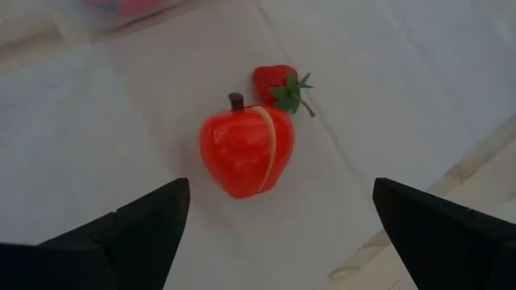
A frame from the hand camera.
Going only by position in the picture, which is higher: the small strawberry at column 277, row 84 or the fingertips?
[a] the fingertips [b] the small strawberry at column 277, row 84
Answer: b
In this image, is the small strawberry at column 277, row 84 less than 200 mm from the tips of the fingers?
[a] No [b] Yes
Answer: b
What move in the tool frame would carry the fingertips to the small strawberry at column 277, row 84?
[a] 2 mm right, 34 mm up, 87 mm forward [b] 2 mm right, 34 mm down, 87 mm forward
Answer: a
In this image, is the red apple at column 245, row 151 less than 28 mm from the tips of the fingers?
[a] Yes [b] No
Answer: b
